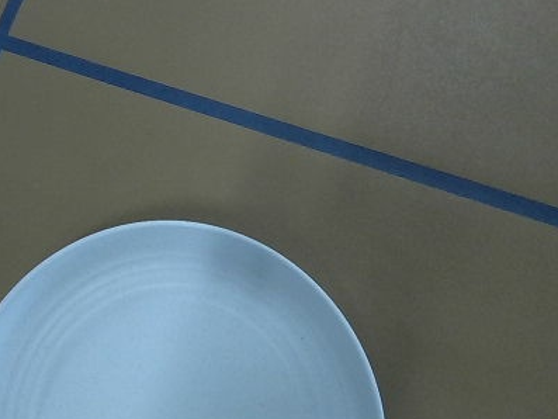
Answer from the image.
Estimate the true distance between the surface at (x=146, y=7) and the surface at (x=145, y=63). 0.04 m
How far is the surface at (x=363, y=34) from me, looking through this camera? 0.39 m
I want to know how far the surface at (x=534, y=38) is from the surface at (x=363, y=34). 0.10 m
So how far away from us is the surface at (x=534, y=38) in this picture? 0.38 m
I want to know how far the surface at (x=252, y=168) is from the surface at (x=540, y=145). 0.16 m
The surface at (x=146, y=7) — depth? 0.41 m
Where along the depth axis is the surface at (x=159, y=135), counting from the camera? 0.39 m
What's the depth of the surface at (x=540, y=145) in this frame? 0.37 m
